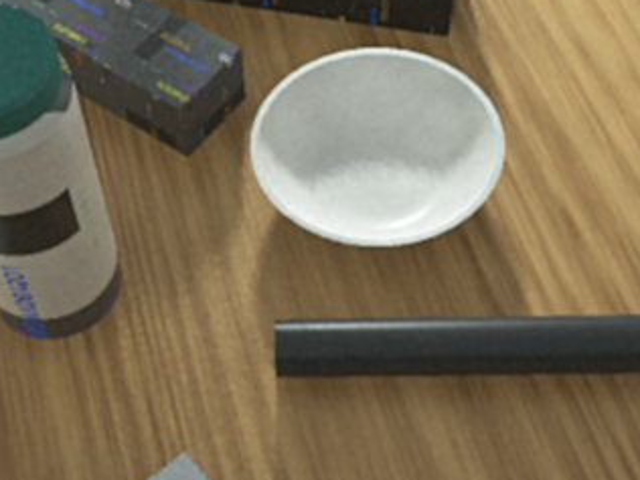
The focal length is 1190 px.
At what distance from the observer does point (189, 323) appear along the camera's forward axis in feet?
1.736

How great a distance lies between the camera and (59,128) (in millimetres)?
425

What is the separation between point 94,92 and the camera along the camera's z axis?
595 mm

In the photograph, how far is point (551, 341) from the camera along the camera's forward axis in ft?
1.626

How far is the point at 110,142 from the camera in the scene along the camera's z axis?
0.589 m

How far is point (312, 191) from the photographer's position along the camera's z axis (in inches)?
22.27

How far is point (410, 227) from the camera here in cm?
55.0
